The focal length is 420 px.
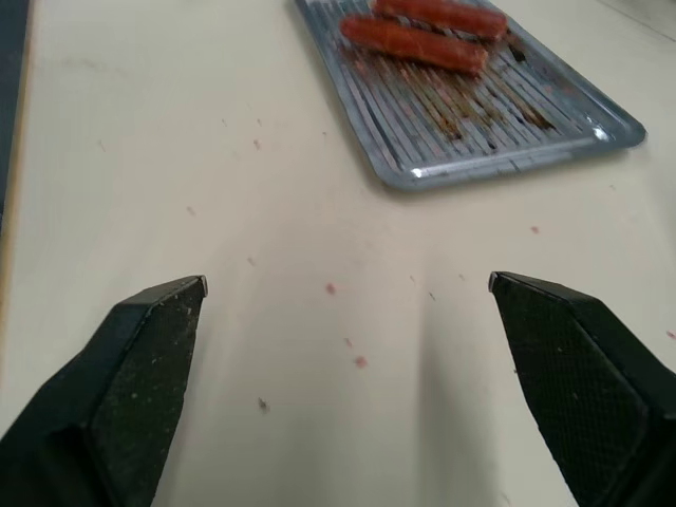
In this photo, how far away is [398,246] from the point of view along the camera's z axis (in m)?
0.170

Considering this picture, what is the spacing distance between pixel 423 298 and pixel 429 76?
15.5cm

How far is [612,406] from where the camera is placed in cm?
6.2

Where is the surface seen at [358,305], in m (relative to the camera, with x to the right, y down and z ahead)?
(0.010, 0.020, 0.153)

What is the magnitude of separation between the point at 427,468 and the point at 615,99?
0.235 m

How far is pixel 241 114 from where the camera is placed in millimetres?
226

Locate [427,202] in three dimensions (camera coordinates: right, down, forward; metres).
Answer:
(0.042, -0.022, 0.186)

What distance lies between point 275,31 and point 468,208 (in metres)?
0.197

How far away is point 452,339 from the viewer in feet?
0.474

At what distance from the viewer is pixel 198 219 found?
6.86 inches

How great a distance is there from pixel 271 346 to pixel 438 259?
0.243 ft

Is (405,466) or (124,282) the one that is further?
(124,282)

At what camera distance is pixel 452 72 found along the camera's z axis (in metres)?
0.252

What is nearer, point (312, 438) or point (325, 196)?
point (312, 438)

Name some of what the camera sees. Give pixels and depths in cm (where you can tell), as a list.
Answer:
- tray (498, 158): 19.9 cm
- pale cream tabletop (158, 158)

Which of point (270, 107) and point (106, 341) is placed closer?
point (106, 341)

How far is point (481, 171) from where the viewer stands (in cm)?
19.2

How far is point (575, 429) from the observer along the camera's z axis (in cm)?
6.9
